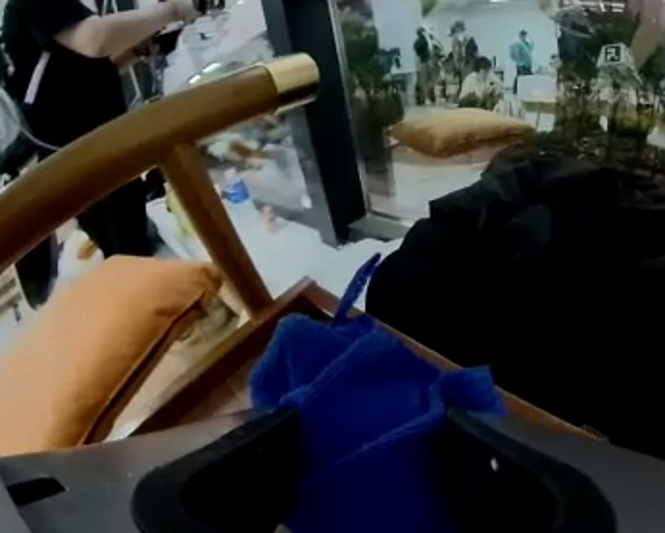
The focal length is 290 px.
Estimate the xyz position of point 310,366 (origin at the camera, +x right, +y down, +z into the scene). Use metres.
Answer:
(-0.008, 0.035, 0.098)

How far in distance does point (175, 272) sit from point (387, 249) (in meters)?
0.419

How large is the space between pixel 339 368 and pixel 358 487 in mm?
41

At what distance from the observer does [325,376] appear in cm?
9.3

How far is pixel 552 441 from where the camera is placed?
0.054 meters

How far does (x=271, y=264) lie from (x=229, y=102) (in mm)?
665

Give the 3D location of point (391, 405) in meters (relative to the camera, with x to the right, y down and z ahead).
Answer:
(0.019, 0.046, 0.088)

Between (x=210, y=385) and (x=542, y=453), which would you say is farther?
(x=210, y=385)

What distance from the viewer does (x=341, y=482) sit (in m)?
0.082

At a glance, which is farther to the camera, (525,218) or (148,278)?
(148,278)

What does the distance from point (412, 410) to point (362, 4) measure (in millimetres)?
701

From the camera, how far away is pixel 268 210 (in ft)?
3.067

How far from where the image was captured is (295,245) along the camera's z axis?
0.822m

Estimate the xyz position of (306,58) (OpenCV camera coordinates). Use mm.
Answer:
(-17, -116, 143)

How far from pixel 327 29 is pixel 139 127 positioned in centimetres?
60.3

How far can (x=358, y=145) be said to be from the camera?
2.227ft

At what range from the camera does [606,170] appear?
23.9 cm

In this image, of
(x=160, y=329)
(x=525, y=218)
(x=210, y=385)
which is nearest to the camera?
(x=210, y=385)

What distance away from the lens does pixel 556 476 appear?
0.041 m

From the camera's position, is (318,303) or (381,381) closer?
(381,381)

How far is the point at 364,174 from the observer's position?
0.723 metres

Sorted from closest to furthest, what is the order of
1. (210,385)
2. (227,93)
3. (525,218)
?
(227,93)
(210,385)
(525,218)

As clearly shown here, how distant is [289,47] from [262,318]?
1.863 feet
